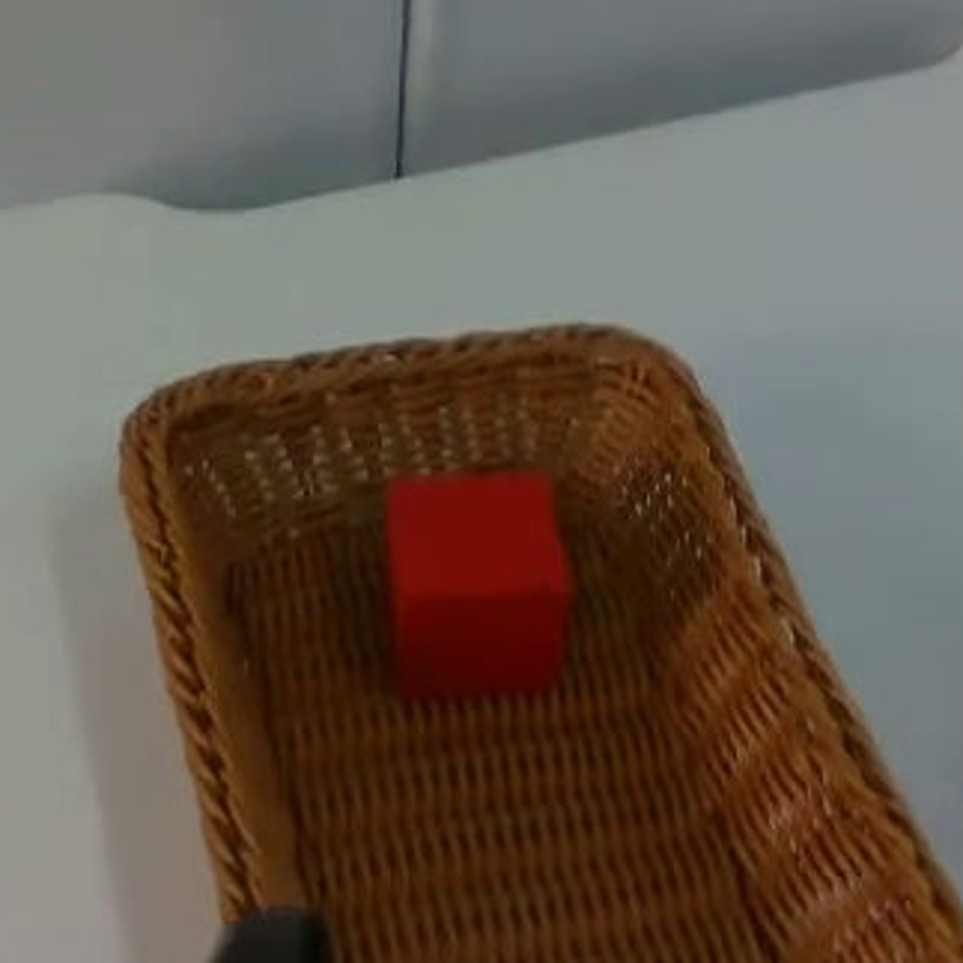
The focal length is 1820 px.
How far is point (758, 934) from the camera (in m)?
0.530
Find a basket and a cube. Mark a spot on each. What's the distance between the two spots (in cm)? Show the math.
Basket: pixel (660, 958), depth ≈ 52.3 cm
Cube: pixel (475, 553), depth ≈ 55.0 cm
Difference in the image plane ≈ 12.6 cm
Depth difference = 55.0 − 52.3 = 2.7 cm
Total distance = √(difference in the image plane² + depth difference²) = √(12.6² + 2.7²) = 12.9 cm
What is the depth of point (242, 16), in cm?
73.2
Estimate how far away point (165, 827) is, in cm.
56.3
